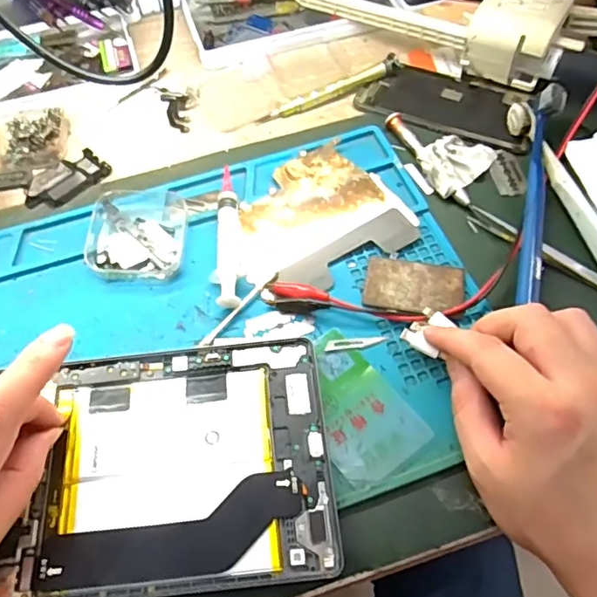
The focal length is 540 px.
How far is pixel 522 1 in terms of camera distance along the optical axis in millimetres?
416

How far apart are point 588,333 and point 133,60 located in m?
0.405

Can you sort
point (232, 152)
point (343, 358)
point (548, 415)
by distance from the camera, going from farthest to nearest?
point (232, 152), point (343, 358), point (548, 415)

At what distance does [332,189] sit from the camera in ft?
1.260

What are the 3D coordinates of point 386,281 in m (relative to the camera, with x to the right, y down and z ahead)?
(0.056, -0.011, 0.347)

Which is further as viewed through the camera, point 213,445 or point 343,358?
point 343,358

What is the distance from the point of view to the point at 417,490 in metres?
0.286

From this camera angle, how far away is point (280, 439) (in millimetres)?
291

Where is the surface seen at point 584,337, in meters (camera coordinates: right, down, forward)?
(0.139, 0.019, 0.269)

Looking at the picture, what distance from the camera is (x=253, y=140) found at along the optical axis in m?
0.423

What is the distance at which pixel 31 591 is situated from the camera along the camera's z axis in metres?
0.256

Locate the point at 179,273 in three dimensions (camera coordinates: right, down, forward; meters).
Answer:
(-0.079, -0.016, 0.357)

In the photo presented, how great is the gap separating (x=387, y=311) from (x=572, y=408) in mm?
124

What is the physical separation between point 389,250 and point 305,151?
0.104 meters

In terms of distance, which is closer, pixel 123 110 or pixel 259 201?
pixel 259 201

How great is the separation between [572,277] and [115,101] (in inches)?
14.71

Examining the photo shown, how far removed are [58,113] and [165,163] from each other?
0.098 metres

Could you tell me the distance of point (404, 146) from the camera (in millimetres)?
414

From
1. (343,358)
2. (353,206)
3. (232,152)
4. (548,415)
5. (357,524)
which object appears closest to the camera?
(548,415)

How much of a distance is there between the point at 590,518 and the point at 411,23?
1.272ft

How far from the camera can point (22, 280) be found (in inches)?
14.05

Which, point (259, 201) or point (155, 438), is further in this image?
point (259, 201)

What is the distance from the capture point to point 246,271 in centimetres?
35.0
